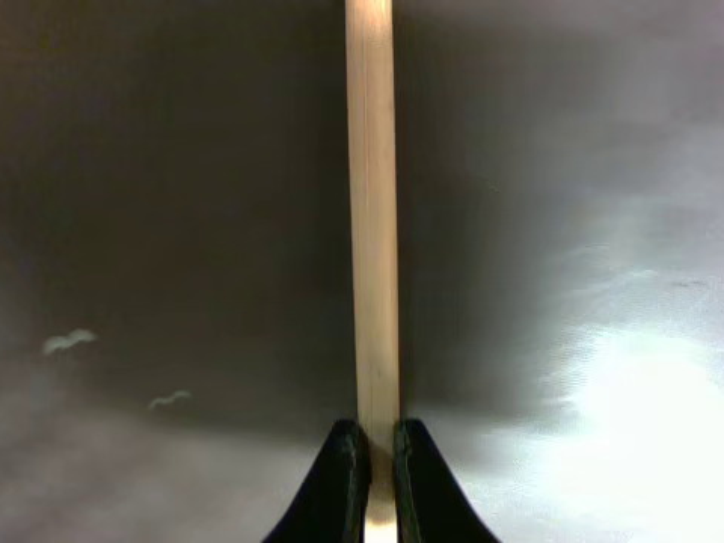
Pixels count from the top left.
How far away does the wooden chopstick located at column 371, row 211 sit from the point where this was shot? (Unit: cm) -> 9.0 cm
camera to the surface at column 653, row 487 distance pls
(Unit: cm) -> 9.8 cm
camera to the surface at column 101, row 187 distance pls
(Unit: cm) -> 9.7 cm
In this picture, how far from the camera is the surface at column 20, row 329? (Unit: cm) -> 10.9 cm
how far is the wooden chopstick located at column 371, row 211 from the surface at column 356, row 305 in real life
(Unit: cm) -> 1.9 cm
